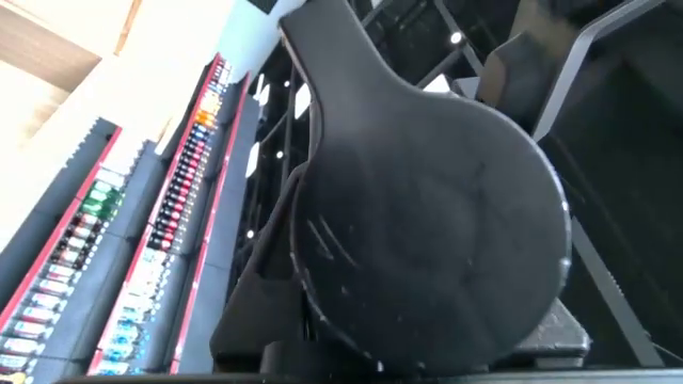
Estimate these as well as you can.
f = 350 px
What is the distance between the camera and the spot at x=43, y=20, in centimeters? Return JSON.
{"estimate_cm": 77.1}
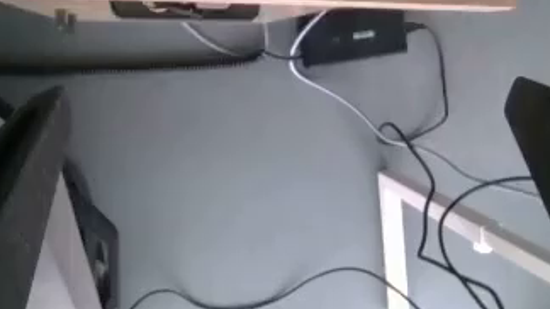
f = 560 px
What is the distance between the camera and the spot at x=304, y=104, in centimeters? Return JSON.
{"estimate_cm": 119.5}
